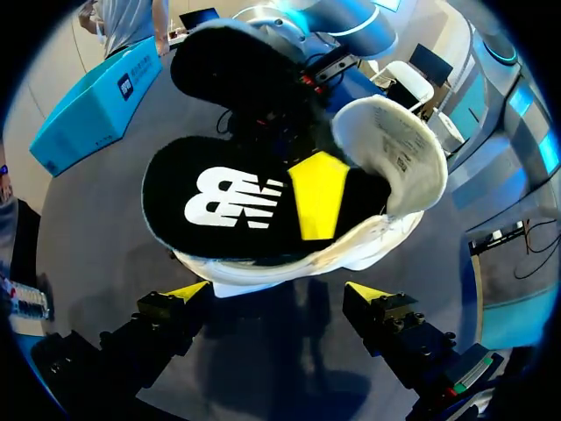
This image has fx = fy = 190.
Input: The insole seen at (253, 205) is how far from the camera in mm? No need to be exact.
Output: The insole seen at (253, 205) sits about 82 mm away.
Input: Is the point at (358, 105) set back farther from the camera than the point at (295, 309)? Return a boolean.
Output: false
Input: The point at (164, 262): more than 90 mm from the lens or not? Return a boolean.
Output: true
Input: Determine the distance from the point at (137, 232) to the insole seen at (253, 205). Report lengths in mm. No need to be exact.
Output: Around 199 mm.
Input: How far would I have to move to get from the point at (295, 309) to the point at (358, 105) in a straight line in mm? No need to be exact.
Output: Estimated: 183 mm.
